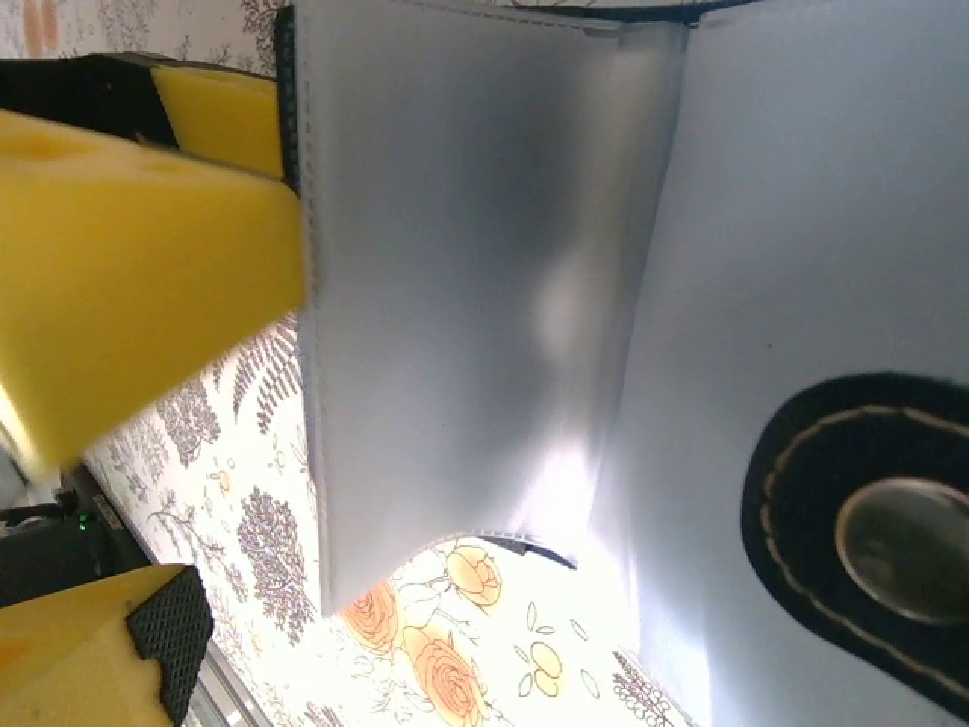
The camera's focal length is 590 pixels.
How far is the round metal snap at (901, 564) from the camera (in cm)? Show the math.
Physical span: about 1.8 cm
Edges: (901, 477), (901, 615)
Span in the image = 615 - 477 = 138 px
Distance = focal length * physical span / span in the image = 590 * 1.8 / 138 = 7.7 cm
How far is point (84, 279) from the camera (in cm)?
6.0
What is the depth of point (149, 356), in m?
0.066
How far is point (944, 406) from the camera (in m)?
0.077
